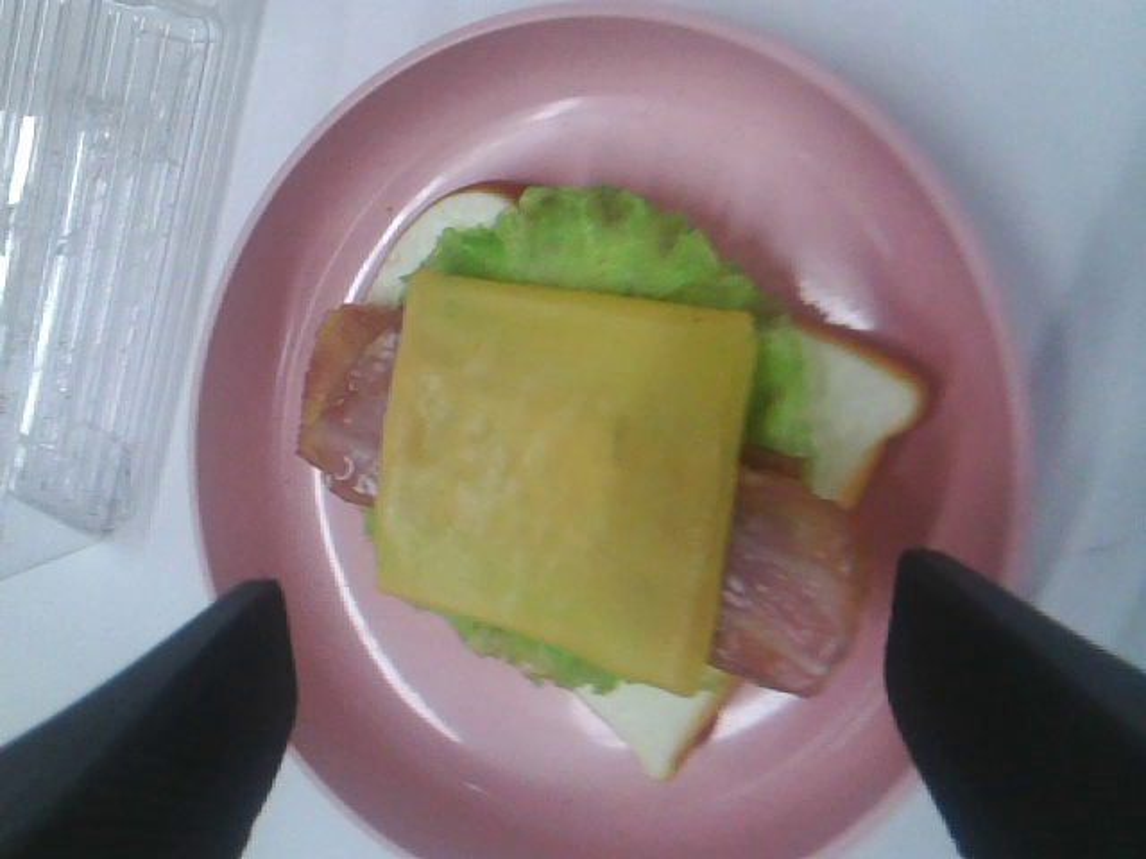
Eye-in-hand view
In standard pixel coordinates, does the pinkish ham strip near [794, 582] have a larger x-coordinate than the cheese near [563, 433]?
yes
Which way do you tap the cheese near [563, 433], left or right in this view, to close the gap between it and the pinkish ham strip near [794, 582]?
right
